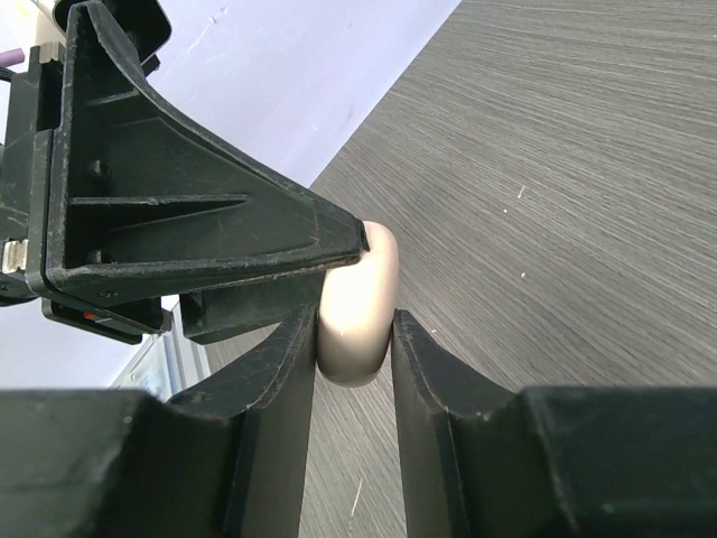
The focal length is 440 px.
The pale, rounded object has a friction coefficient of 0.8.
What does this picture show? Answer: A smooth, pale, egg-like object is held between the dark fingers of two grippers, above a grey wood-grain surface with a pale area behind it.
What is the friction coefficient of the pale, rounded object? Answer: It is 0.8.
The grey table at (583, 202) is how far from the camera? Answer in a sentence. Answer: Seen from the camera, the grey table at (583, 202) lies at a depth of 282 mm.
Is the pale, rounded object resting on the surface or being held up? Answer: It is being held up between gripper fingers.
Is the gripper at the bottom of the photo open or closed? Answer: It is nearly closed, with its fingers gripping a pale, rounded object.
